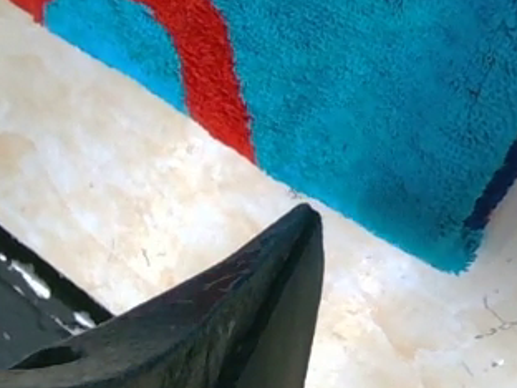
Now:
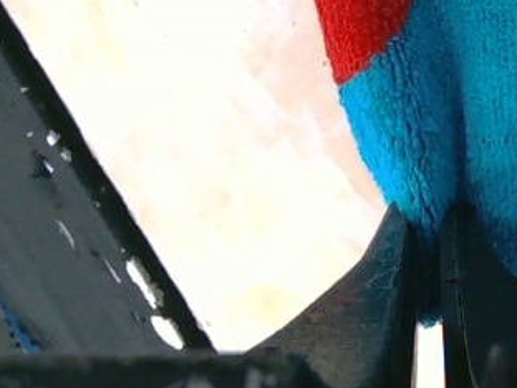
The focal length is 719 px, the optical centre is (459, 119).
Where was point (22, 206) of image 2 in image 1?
out of view
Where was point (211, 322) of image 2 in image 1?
out of view
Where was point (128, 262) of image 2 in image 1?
out of view
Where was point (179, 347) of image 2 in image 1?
out of view
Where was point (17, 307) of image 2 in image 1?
out of view
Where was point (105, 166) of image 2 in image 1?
out of view
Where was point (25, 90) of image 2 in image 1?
out of view
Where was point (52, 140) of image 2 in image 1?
out of view
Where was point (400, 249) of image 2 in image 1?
on the gripper
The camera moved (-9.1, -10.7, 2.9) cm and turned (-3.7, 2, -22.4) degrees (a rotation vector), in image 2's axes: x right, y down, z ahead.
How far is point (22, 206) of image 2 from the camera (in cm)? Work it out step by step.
In image 1: out of view, so can't triangulate
Depth ~ 21.5 cm
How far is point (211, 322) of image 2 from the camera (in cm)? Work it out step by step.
In image 1: out of view, so can't triangulate
Depth ~ 19.6 cm
